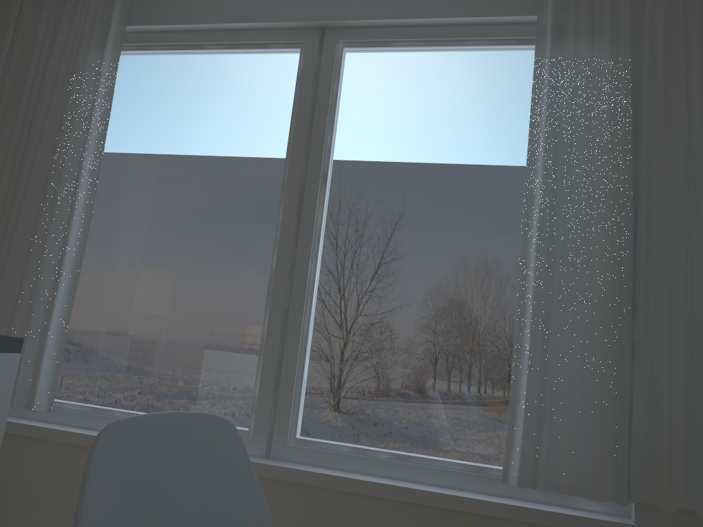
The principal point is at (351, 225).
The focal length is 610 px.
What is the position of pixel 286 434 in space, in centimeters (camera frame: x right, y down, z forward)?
(-26, 85, 247)

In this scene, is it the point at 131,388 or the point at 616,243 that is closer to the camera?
the point at 616,243

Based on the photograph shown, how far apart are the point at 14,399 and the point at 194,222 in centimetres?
106

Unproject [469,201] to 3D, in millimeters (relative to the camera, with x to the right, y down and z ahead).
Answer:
(492, -99, 2539)

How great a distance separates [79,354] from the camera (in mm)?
2799

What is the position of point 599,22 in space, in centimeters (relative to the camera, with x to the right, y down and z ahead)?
(98, -81, 241)

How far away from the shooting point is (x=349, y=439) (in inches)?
96.0

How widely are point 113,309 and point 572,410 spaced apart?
201cm

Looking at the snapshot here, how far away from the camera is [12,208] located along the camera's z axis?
282 centimetres

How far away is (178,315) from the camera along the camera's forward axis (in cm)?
273

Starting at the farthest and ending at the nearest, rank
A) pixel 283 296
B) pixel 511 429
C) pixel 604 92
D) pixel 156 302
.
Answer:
pixel 156 302, pixel 283 296, pixel 604 92, pixel 511 429

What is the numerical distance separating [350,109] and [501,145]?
0.69 m

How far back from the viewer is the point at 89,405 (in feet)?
8.96

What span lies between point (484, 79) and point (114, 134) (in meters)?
1.81

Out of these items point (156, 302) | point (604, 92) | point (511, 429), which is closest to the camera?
point (511, 429)

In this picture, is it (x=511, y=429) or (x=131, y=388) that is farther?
(x=131, y=388)

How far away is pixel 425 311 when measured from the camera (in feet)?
8.14

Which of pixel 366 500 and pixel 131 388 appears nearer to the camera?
pixel 366 500

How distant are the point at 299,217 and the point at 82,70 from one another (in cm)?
131

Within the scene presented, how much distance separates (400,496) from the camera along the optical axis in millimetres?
2215

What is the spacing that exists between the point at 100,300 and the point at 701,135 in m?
2.62

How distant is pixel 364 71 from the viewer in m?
2.78

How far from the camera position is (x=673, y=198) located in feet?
7.22
